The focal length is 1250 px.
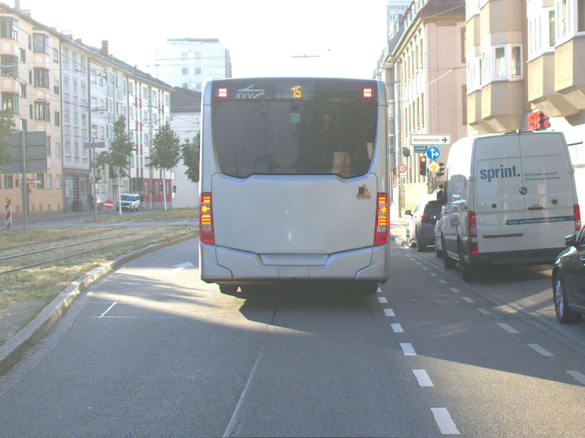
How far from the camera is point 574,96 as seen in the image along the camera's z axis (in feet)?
105

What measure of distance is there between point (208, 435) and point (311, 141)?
27.3 feet

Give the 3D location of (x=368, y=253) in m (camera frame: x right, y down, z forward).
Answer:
(0.98, 0.44, 16.12)

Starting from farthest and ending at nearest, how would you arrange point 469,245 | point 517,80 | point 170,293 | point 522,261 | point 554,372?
point 517,80 → point 469,245 → point 522,261 → point 170,293 → point 554,372

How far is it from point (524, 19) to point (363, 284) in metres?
27.6

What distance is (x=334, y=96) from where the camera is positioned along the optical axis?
1610 centimetres

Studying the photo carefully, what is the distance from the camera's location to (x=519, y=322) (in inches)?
604

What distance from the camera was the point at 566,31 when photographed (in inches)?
1266

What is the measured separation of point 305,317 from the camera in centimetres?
1607

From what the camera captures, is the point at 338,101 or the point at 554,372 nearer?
the point at 554,372

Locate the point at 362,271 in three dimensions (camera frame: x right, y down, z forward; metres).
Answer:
(0.90, 0.67, 16.11)

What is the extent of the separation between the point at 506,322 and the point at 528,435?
24.3 ft

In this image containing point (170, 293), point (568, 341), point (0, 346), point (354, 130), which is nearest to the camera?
point (0, 346)

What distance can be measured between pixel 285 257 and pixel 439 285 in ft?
19.8

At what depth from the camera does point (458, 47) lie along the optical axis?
236 feet

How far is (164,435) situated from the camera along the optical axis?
8.15 m

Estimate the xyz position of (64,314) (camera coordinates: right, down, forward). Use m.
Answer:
(-2.77, 1.15, 15.18)

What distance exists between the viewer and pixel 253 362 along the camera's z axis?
457 inches

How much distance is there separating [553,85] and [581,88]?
344cm

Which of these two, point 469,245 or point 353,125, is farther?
point 469,245

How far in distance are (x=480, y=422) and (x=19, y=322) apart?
7288 mm

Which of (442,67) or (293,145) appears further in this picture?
(442,67)

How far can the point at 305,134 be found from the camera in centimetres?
1610
